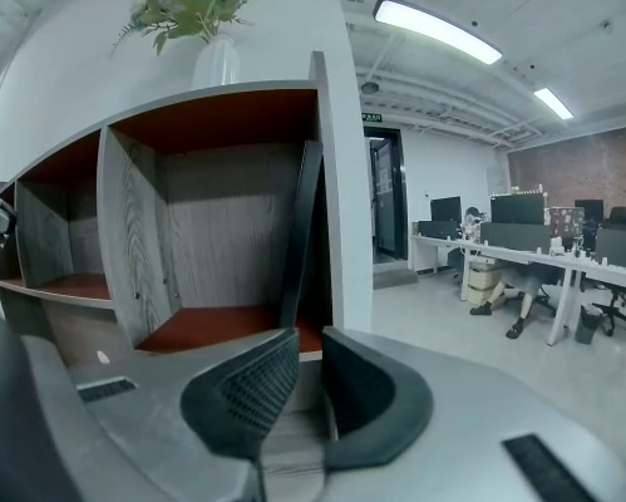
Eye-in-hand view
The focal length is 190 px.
How far back from the lens is point (251,99) in cm?
Answer: about 15.1 cm
Could you estimate how far point (428,109) is from the camera in cm?
Answer: about 234.0 cm
I need to know which is nearer the camera, point (469,173) or point (134,192).
Answer: point (134,192)
Distance of point (250,360) from the lens in cm?
Answer: about 7.4 cm
Tell me how far into the scene point (389,295) sits, measured from the camera. Answer in cm.
Answer: about 258.1 cm
If I drew a straight line from point (225,315) to point (134,192), how long would it be in cm?
Answer: about 22.2 cm
How much distance separates the camera from point (225,315) in cm?
Answer: about 27.7 cm
